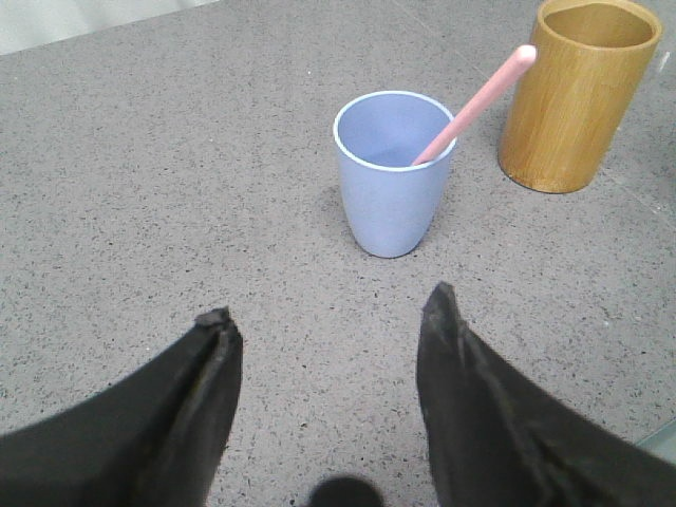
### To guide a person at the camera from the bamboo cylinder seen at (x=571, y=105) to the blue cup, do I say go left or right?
Left.

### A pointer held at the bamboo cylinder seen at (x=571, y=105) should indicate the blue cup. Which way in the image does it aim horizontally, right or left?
Left.

